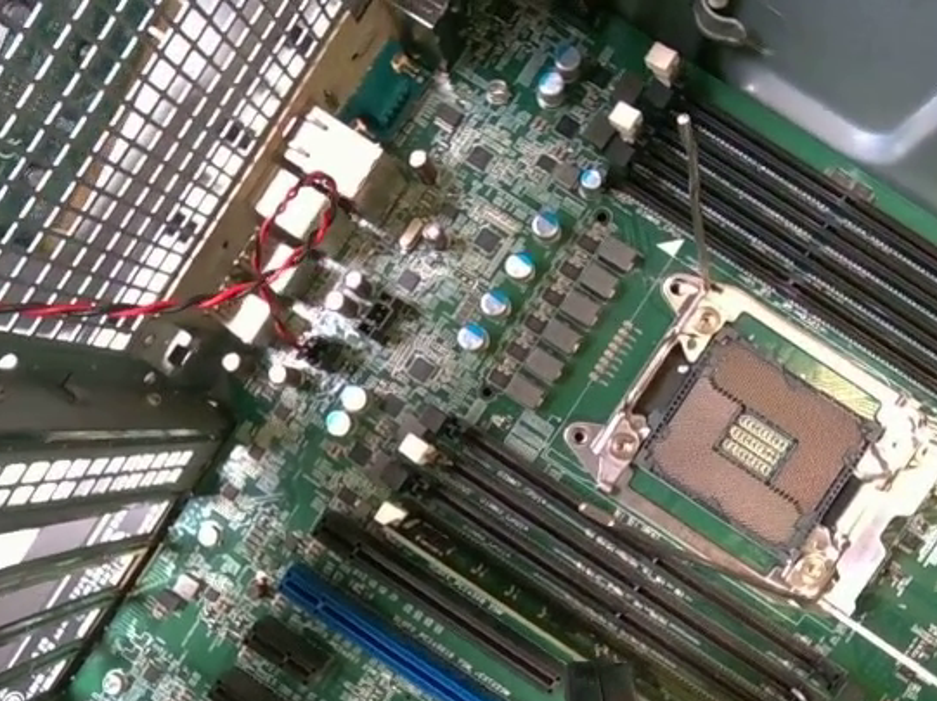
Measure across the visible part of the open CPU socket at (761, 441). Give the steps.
Real span ~ 7.7 cm
Edges: (690, 548), (827, 345)
Span in the image = sqrt((827 - 690)**2 + (548 - 345)**2) = 245 px
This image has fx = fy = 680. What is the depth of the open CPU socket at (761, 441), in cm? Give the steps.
Distance from the camera = focal length * real span / span in the image = 680 * 7.7 / 245 = 21.4 cm
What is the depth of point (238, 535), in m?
0.223
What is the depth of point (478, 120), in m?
0.219
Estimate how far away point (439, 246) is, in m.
0.215
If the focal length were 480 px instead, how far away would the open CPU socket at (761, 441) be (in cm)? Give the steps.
Distance from the camera = focal length * real span / span in the image = 480 * 7.7 / 245 = 15.1 cm
